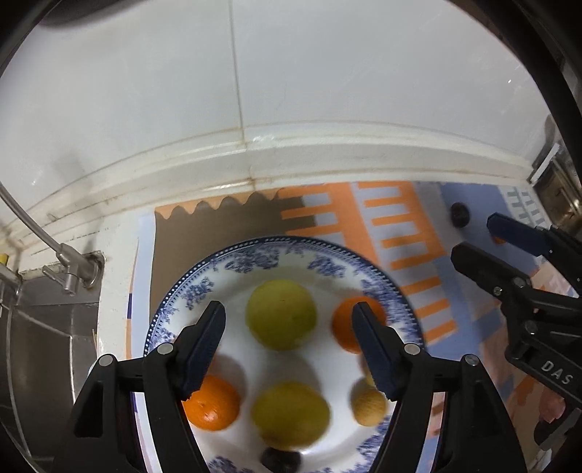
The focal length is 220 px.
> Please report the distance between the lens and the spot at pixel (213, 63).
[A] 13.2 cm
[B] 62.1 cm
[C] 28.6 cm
[A] 13.2 cm
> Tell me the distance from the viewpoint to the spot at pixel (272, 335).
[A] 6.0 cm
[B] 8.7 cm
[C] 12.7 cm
[C] 12.7 cm
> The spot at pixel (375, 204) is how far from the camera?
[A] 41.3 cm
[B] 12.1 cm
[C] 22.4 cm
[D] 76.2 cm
[C] 22.4 cm
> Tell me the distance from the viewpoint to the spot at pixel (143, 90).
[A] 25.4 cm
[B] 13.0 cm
[B] 13.0 cm
